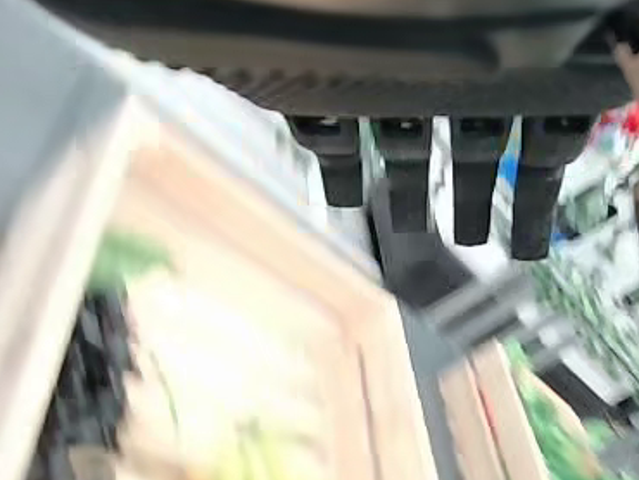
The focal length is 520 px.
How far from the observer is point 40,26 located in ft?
2.039

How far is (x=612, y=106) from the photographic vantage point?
0.225 feet

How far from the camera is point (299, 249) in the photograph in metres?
0.537

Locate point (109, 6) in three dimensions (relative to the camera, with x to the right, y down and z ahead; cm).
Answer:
(-2.0, -2.3, 6.1)

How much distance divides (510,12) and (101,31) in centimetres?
4.4

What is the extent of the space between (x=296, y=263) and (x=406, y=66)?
0.487 metres

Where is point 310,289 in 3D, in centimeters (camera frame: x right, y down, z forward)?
(-0.8, 5.1, 56.6)

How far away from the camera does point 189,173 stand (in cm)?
48.9

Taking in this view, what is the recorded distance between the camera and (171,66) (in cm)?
7.1

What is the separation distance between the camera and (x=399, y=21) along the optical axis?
2.23 inches

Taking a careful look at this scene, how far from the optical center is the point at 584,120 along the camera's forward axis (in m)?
0.090

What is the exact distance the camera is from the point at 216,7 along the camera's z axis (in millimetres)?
59

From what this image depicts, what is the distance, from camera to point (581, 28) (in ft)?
0.176

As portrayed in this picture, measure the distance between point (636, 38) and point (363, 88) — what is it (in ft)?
0.119

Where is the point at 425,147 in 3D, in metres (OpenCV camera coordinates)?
(0.026, -0.023, 0.127)
